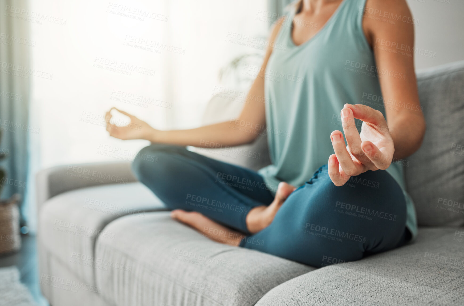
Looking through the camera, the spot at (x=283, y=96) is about one hundred fifty-one centimetres away.
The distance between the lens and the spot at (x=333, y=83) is one hundred thirty-three centimetres.
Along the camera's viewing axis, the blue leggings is one hundred four centimetres out.
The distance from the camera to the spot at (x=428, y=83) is one hundred thirty-nine centimetres.
